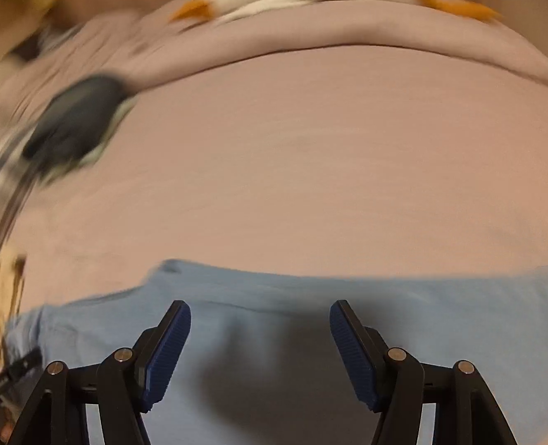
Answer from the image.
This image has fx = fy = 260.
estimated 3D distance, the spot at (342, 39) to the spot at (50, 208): 630 mm
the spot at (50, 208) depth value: 327 mm
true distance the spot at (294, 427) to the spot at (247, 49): 560 mm
